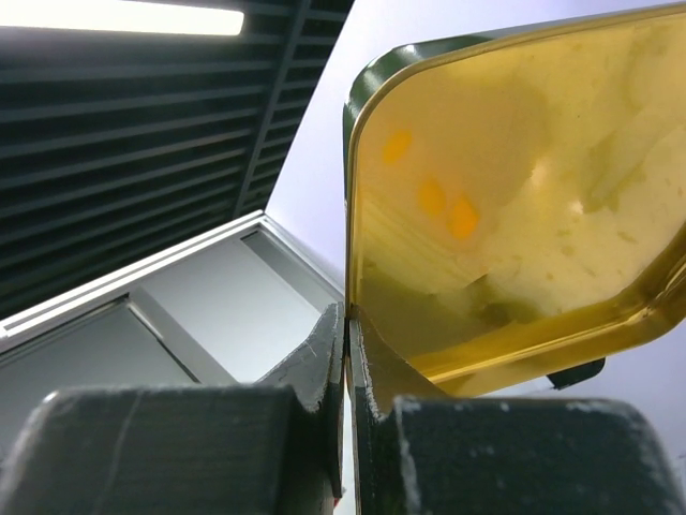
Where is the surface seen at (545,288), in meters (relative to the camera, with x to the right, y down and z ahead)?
(0.091, 0.011, 0.197)

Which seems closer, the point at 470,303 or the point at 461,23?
the point at 470,303

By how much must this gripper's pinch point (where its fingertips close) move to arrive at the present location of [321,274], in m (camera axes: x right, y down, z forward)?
(-0.063, 0.003, 0.746)

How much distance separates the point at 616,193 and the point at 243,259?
9.340 ft

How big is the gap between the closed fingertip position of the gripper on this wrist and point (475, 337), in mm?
81

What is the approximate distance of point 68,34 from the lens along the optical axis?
1366 millimetres

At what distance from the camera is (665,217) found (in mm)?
184

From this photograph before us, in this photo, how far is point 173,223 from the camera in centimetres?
245.5

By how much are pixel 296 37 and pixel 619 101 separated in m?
2.43

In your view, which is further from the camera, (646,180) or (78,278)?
(78,278)

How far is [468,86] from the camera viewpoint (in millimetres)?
134

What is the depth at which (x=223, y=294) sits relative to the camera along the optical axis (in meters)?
2.65

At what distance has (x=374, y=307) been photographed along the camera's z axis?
0.17 meters

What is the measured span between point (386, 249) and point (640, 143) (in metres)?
0.11

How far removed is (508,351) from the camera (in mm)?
211

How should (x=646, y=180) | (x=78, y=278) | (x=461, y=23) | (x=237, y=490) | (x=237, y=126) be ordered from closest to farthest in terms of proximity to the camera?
(x=237, y=490) < (x=646, y=180) < (x=461, y=23) < (x=78, y=278) < (x=237, y=126)

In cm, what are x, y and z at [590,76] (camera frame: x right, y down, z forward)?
(8.1, -6.3, 14.1)

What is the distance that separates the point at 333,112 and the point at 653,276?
66.5cm

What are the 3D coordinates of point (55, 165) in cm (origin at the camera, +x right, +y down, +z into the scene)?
(-114.0, -37.8, 160.2)

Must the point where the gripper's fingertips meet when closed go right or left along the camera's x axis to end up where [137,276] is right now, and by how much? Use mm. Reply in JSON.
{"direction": "left", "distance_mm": 362}

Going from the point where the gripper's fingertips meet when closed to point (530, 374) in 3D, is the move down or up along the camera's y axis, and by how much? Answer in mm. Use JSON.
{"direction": "down", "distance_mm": 37}

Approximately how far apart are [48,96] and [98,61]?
8.19 inches

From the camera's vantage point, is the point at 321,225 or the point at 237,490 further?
the point at 321,225

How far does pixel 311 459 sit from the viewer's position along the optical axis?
5.4cm

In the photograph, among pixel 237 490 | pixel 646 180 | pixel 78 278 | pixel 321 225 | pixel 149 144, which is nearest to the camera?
pixel 237 490

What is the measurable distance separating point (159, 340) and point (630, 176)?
2.75 m

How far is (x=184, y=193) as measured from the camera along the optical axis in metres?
2.38
